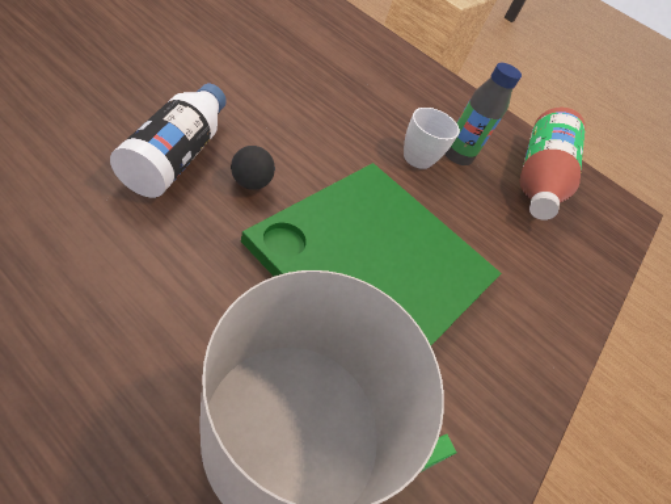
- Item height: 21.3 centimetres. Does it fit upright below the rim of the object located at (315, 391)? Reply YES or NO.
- NO
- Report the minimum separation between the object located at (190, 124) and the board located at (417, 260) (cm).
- 7.7 centimetres
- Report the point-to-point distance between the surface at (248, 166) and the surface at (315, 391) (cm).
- 21.4 centimetres
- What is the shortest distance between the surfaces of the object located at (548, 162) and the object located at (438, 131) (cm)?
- 9.7 centimetres
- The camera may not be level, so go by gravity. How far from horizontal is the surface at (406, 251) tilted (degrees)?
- 0°
